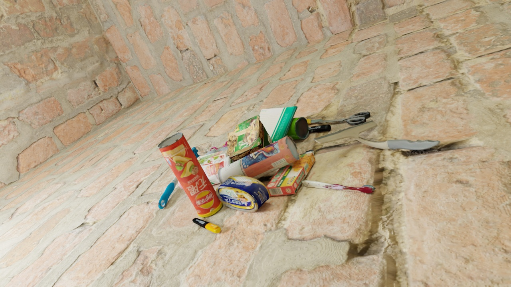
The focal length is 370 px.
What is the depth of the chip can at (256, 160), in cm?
95.6
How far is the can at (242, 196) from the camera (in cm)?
88.2
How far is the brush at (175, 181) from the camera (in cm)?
119.7
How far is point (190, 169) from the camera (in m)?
0.880
